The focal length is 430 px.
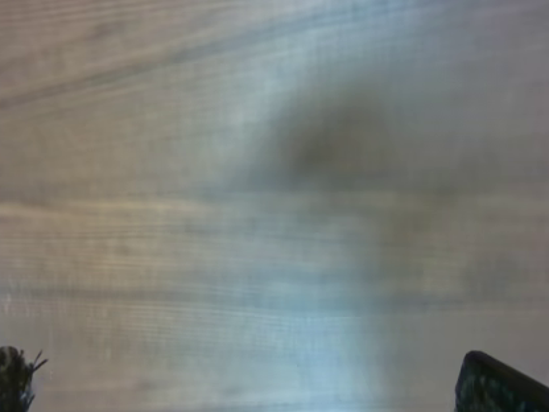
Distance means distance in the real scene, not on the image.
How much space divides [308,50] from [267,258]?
142mm

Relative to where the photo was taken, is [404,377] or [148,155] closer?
[148,155]

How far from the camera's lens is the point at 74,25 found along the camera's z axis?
28.2 cm

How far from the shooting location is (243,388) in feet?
1.127

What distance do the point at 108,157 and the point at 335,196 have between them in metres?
0.164

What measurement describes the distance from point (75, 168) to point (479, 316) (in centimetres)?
30.6

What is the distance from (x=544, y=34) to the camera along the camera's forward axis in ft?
0.815

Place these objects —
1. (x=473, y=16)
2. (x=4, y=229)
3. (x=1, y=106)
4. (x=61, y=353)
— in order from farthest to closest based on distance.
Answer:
(x=61, y=353) → (x=4, y=229) → (x=1, y=106) → (x=473, y=16)

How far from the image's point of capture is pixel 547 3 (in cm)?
24.4

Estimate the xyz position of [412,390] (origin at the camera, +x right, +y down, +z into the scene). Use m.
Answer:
(0.103, 0.138, 0.322)

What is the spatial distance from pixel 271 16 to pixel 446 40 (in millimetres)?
104

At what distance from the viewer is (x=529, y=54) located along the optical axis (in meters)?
0.252

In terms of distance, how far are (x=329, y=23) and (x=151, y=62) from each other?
0.386ft

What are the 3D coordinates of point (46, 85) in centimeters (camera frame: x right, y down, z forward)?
(-16.2, -8.6, 29.5)

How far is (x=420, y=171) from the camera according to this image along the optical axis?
27.8 cm

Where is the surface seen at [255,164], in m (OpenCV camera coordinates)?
(-0.013, -0.028, 0.291)

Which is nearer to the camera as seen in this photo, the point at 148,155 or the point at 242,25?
the point at 242,25

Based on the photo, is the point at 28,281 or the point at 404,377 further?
the point at 28,281

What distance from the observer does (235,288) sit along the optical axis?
31.9 cm

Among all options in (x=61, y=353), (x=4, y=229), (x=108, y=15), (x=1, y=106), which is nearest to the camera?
(x=108, y=15)

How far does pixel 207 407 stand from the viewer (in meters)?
0.355

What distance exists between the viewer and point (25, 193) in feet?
1.057

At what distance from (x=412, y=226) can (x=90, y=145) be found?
0.762ft
